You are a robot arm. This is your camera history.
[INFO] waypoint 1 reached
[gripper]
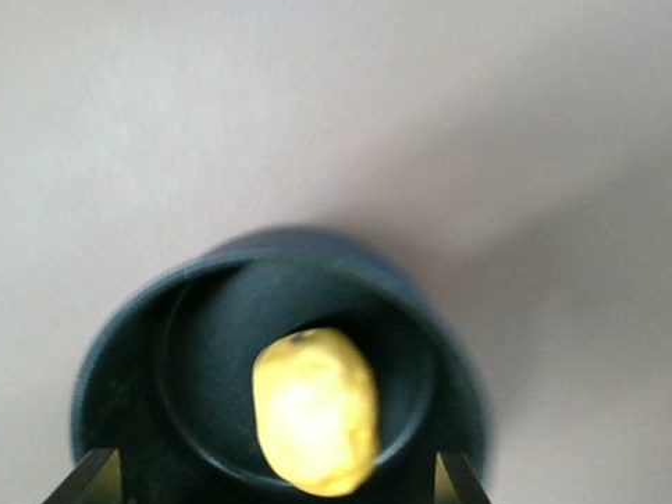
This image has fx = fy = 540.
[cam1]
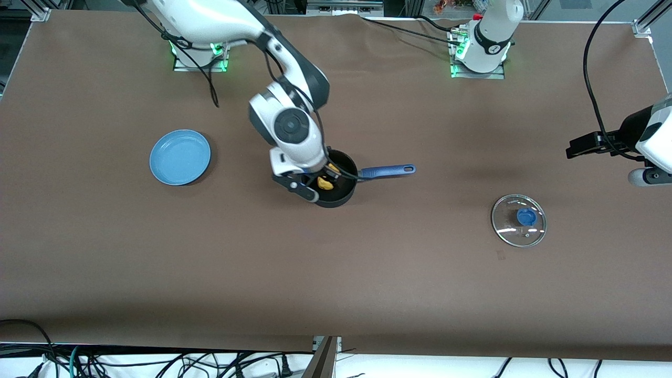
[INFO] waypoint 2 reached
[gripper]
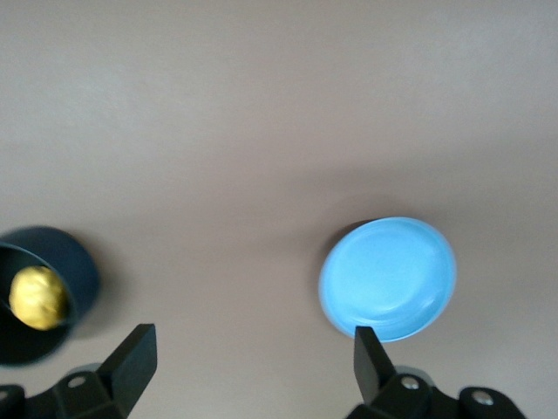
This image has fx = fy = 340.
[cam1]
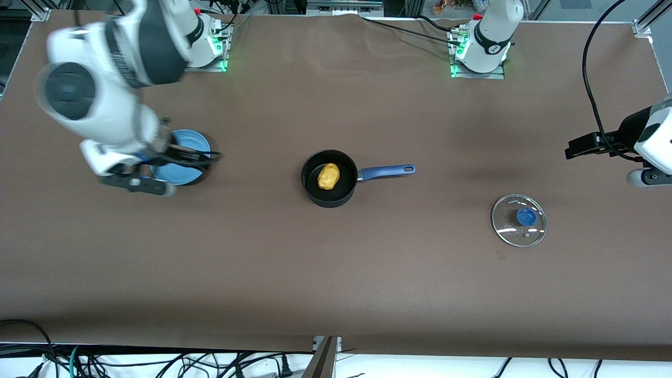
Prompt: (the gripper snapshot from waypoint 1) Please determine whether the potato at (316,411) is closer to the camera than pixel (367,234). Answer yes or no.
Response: Yes

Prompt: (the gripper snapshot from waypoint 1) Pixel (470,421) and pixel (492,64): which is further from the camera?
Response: Pixel (492,64)

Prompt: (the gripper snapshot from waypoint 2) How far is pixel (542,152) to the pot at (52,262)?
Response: 676 millimetres

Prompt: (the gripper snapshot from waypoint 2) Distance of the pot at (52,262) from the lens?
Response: 406 millimetres

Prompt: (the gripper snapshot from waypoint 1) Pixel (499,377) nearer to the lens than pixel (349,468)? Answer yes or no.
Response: No

